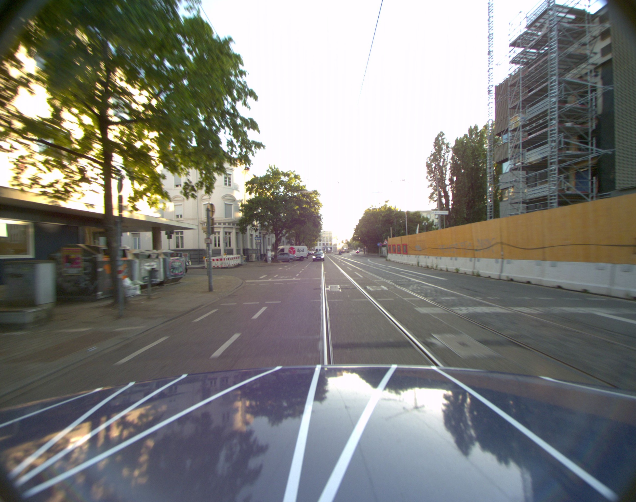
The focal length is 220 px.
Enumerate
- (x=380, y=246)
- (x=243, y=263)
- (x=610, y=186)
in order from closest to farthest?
(x=610, y=186)
(x=243, y=263)
(x=380, y=246)

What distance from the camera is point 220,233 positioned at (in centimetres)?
2743

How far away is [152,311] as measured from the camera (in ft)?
21.6

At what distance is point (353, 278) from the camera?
12.9 meters

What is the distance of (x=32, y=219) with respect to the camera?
810 cm

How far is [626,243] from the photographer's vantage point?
6428 mm

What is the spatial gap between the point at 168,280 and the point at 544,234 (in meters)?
15.7

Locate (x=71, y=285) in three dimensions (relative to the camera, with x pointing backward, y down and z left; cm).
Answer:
(-690, 98, 765)

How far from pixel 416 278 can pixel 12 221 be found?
16.8 meters

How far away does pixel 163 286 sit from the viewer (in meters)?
9.92

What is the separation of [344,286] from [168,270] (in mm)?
7909

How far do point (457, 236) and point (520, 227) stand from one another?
4.40 meters

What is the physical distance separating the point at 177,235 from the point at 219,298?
23907 millimetres

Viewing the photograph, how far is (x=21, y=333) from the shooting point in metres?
4.52

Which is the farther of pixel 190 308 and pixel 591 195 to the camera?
pixel 591 195

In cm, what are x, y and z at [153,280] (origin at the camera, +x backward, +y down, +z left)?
(-747, 89, 553)

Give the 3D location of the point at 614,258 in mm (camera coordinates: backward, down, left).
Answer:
(-6732, 159, -8902)

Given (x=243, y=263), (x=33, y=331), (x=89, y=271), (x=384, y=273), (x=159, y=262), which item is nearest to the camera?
(x=33, y=331)

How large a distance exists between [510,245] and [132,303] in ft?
50.6

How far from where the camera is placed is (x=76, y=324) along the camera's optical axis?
5.32 metres

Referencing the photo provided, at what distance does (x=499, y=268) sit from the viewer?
11.0 meters

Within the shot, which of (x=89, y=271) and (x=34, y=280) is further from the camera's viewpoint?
(x=89, y=271)
